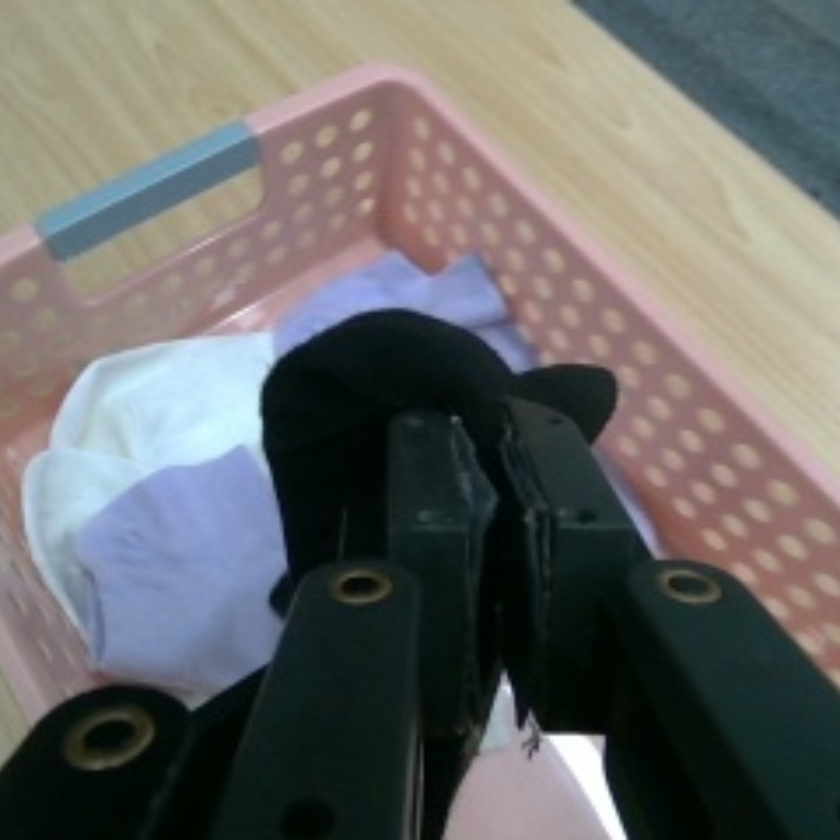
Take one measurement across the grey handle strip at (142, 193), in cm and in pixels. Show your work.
Real size ≈ 7.8 cm
Endpoints: (46, 241), (253, 138)
Apparent size = sqrt((253 - 46)^2 + (241 - 138)^2) = 231 px
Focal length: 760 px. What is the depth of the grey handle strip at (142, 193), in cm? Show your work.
Distance from the camera = focal length * real size / apparent size = 760 * 7.8 / 231 = 25.7 cm
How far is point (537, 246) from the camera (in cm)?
26.8
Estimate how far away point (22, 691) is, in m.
0.184
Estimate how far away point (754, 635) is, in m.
0.063
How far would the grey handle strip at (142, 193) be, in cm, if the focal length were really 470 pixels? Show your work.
Distance from the camera = focal length * real size / apparent size = 470 * 7.8 / 231 = 15.9 cm
